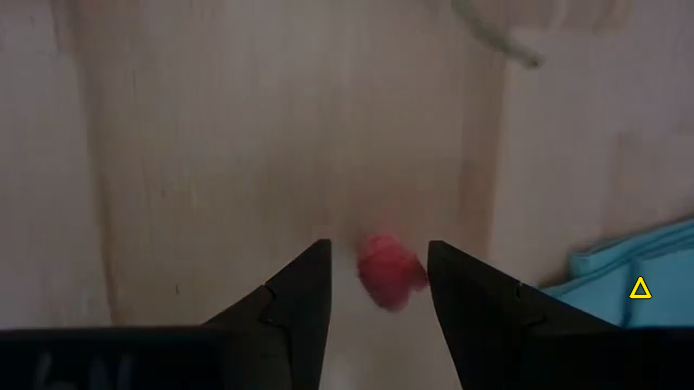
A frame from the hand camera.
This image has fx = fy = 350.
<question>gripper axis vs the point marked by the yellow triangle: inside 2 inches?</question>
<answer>nope</answer>
